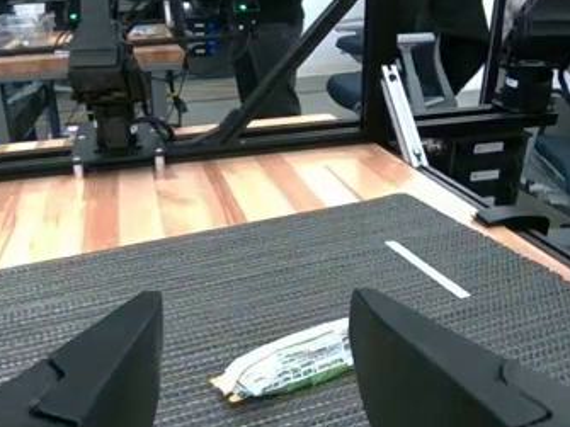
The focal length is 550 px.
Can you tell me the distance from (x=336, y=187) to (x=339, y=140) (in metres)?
0.171

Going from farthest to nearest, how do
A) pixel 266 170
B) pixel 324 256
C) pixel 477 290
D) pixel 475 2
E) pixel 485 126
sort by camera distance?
pixel 475 2 → pixel 485 126 → pixel 266 170 → pixel 324 256 → pixel 477 290

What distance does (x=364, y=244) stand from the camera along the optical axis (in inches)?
20.68

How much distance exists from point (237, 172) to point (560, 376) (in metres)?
0.442

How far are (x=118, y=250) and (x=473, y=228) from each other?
0.341 metres

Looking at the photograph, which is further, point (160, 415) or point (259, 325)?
point (259, 325)

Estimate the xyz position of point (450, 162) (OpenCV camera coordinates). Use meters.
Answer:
(0.237, -0.074, 0.844)

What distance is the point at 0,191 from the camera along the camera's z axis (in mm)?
651

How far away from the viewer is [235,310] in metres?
0.418

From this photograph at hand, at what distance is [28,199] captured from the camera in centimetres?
62.1

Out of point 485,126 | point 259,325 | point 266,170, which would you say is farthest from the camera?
point 485,126

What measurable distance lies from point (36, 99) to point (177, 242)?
2225mm

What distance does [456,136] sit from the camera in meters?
0.843

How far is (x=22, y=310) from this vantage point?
41.0 cm

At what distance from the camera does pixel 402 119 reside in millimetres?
763

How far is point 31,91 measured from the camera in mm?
2301

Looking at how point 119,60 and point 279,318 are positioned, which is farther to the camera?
point 119,60

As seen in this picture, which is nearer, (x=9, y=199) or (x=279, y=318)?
(x=279, y=318)

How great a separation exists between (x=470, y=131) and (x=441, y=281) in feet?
1.456

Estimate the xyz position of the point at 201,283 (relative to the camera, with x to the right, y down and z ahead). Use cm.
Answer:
(-7.0, 5.8, 45.5)

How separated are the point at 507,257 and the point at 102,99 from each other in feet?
1.605

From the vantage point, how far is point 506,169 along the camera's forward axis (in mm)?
899

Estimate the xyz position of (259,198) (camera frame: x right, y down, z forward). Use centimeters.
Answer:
(-3.1, -1.7, 62.7)
